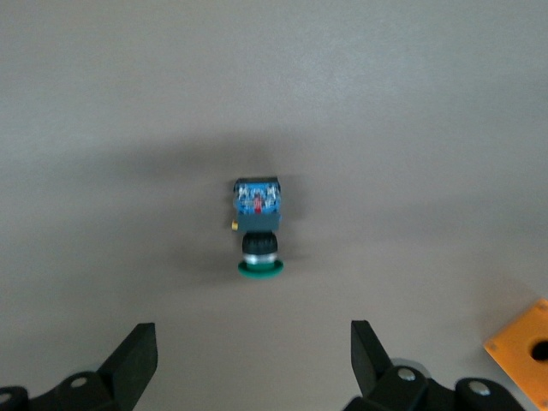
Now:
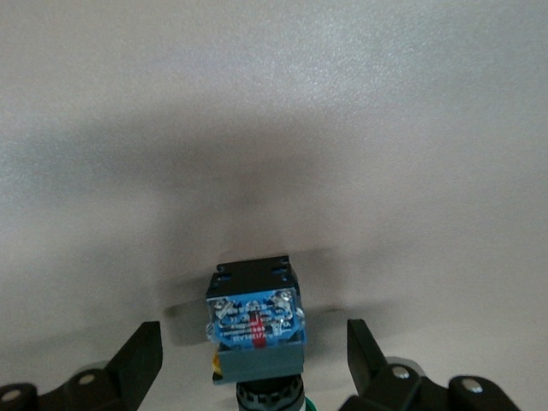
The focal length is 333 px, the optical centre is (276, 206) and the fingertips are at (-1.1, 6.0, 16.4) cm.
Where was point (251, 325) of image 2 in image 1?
[255, 201]
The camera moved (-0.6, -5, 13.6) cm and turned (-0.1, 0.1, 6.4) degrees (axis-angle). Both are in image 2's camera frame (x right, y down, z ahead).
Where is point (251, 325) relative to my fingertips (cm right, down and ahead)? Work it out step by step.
Match in image 1: (255, 201)
Lens distortion: small
With the camera's turn undone = (255, 201) rotated by (0.1, -0.1, -6.4) degrees = (254, 203)
Disparity in y = 203 - 325 = -122 px
Pixels from centre = 203 - 206 = -3 px
Depth = (focal length × move down - pixels from centre × move ahead) / disparity = (333 × (-5) - (-3) × 13.6) / (-122) = (-1665 - (-40.8)) / (-122) = -1624.2 / (-122) = 13.3 cm
Right of the camera = (x - centre x) × depth / focal length = (251 - 276) × 13.3 / 333 = -1.0 cm
Down from the camera = (y - centre y) × depth / focal length = (325 - 206) × 13.3 / 333 = 4.8 cm
From the fingertips = (right, down, depth) - fingertips = (-1.0, 4.8, 13.3) - (-1.1, 6.0, 16.4) = (0.1, -1.2, -3.1) cm
Would closing now pinch that exact spot? maybe
